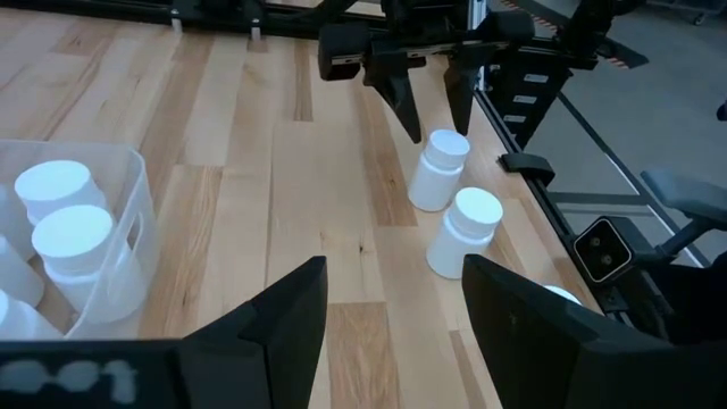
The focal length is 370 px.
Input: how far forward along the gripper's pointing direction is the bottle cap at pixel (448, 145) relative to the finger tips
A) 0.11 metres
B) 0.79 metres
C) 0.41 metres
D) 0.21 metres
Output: D) 0.21 metres
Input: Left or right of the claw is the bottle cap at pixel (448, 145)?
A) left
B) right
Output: B) right
